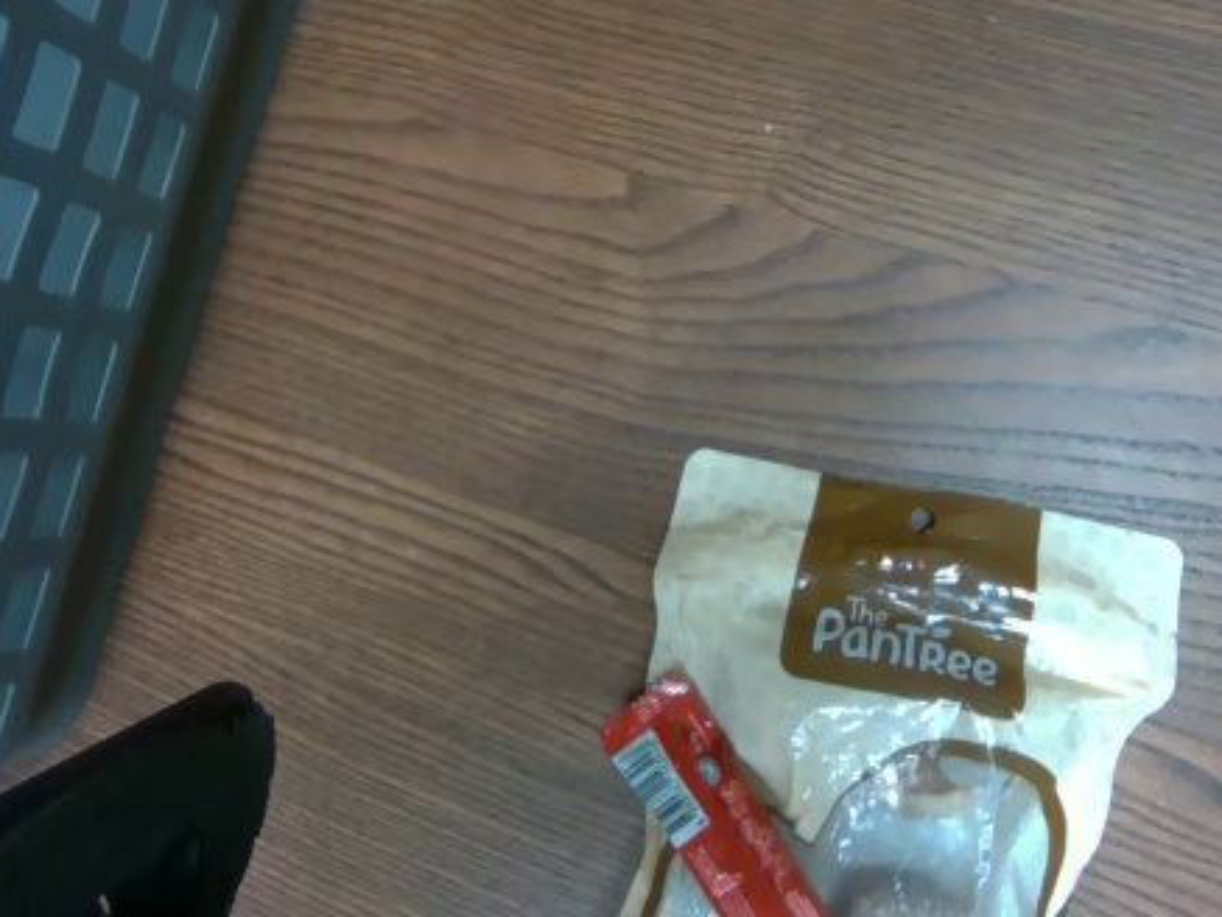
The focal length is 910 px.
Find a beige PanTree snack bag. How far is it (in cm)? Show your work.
Pixel: (915, 636)
Edge pixels: (651, 662), (1123, 743)
Apparent span = √((1123 − 651)² + (743 − 662)²) = 479 px
Physical span ≈ 14.6 cm
Depth = focal length × physical span / apparent span = 910 × 14.6 / 479 = 27.7 cm
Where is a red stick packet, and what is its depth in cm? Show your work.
Pixel: (666, 745)
Edge pixels: (672, 843), (754, 790)
Apparent span = √((754 − 672)² + (843 − 790)²) = 98 px
Physical span ≈ 2.9 cm
Depth = focal length × physical span / apparent span = 910 × 2.9 / 98 = 26.9 cm
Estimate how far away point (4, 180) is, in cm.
22.9
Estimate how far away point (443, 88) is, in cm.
32.8
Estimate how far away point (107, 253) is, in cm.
27.0
